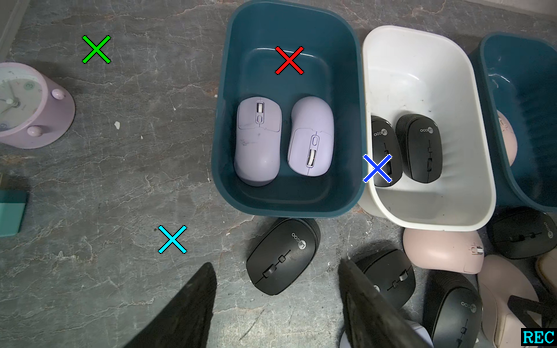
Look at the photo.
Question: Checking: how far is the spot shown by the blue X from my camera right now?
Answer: 0.258 m

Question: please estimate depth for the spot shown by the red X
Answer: 0.300 m

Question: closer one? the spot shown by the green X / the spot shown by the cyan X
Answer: the spot shown by the cyan X

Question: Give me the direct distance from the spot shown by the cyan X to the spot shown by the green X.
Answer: 0.266 m

